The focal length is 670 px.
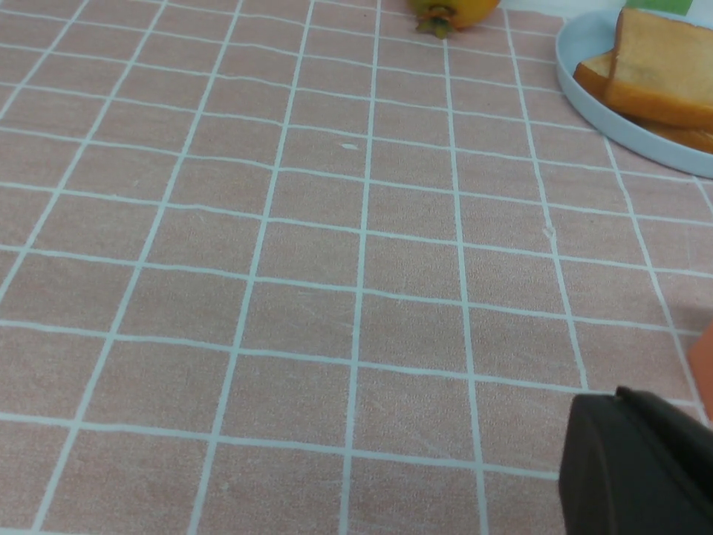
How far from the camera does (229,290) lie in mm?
291

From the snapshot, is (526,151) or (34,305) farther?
(526,151)

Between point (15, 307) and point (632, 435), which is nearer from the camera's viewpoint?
point (632, 435)

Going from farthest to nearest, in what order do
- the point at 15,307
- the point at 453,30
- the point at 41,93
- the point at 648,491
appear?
the point at 453,30 → the point at 41,93 → the point at 15,307 → the point at 648,491

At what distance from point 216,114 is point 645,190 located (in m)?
0.25

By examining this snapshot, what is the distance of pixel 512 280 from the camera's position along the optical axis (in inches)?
12.59

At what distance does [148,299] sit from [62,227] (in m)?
0.06

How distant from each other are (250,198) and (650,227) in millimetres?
213

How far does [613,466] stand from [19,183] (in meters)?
0.30

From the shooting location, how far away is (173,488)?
0.744 ft

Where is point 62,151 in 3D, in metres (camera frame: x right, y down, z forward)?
(-0.148, -0.058, 0.338)

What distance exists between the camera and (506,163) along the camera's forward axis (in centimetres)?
38.6

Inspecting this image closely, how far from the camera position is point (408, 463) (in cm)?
24.5

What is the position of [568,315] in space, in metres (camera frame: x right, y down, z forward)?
(0.097, 0.022, 0.309)

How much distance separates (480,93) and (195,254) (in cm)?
22.6

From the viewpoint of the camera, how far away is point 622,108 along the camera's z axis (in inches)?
15.81

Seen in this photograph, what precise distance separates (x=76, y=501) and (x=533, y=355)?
18.6 cm

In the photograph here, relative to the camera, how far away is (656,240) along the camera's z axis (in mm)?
355

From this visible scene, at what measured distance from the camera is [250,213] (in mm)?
326

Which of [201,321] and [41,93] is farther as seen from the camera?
[41,93]

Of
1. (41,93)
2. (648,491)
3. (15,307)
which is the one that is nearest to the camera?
(648,491)

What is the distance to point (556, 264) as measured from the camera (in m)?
0.33

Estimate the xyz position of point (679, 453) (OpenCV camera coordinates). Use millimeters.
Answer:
(47, 27, 97)
